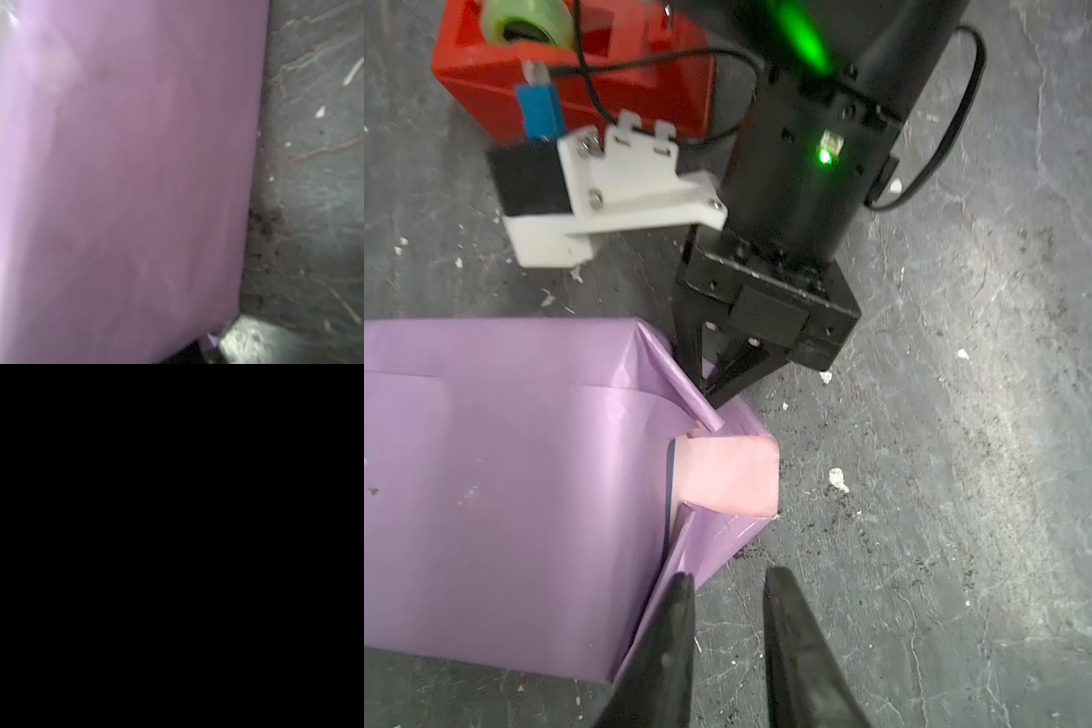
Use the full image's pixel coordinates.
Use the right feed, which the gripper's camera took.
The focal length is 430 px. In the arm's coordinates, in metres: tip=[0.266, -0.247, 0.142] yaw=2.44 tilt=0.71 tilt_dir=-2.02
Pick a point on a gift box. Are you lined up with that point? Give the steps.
Gift box: at (671, 473)
Going straight down, the gripper lands at: (780, 521)
Error right in the image: about -0.054 m
Error up in the image: about 0.024 m
Image right, in the arm's axes = (cos(yaw), sin(yaw)) = (cos(2.44), sin(2.44)) = (-0.764, 0.645)
Image up, in the arm's axes = (-sin(yaw), cos(yaw)) = (-0.645, -0.764)
Move = error right * image right + error up * image up = -0.054 * (-0.764, 0.645) + 0.024 * (-0.645, -0.764) = (0.026, -0.053) m
New position = tip + move = (0.266, -0.247) + (0.026, -0.053) = (0.292, -0.300) m
Distance to move = sqrt(0.026^2 + (-0.053)^2) = 0.059 m
Lined up (within 0.02 m)? 0.059 >= 0.02, so no
